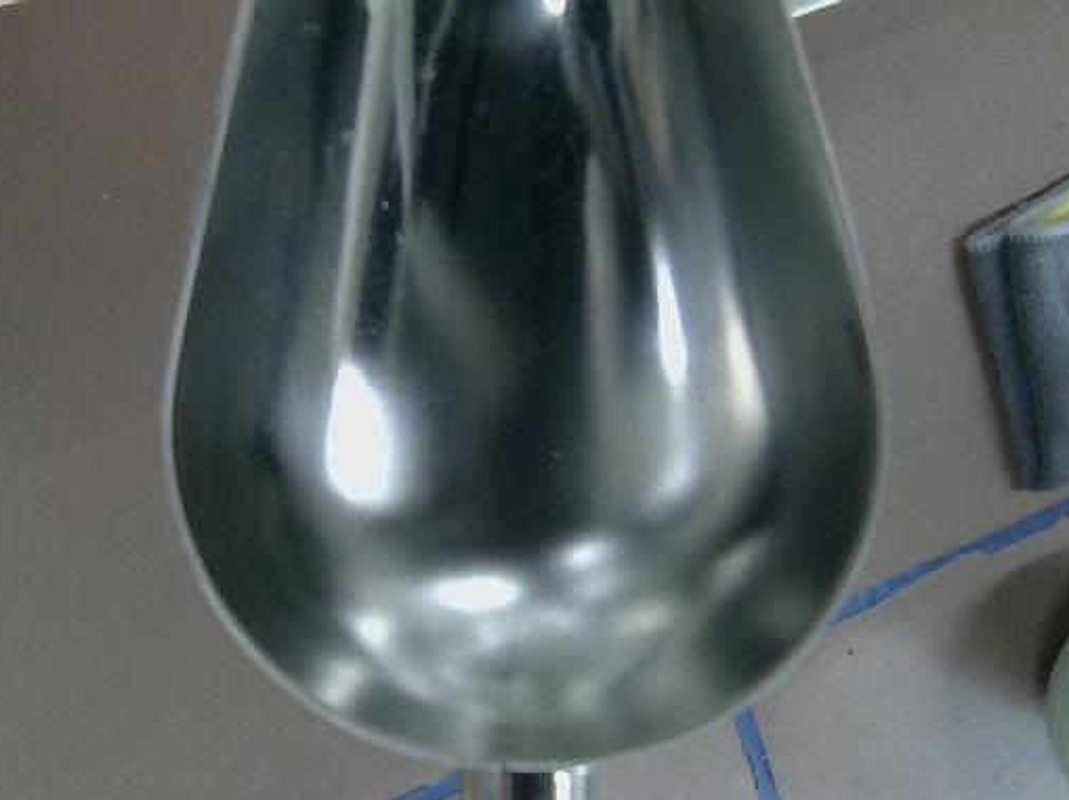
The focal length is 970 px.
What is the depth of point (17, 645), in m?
0.364
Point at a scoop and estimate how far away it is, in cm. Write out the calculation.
Position in the image: (526, 404)
Endpoints: (179, 503), (870, 503)
Apparent size = 870 - 179 = 691 px
Physical size: about 11.0 cm
Depth = focal length * physical size / apparent size = 970 * 11.0 / 691 = 15.4 cm
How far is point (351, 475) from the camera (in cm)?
15.4
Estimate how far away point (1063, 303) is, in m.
0.400
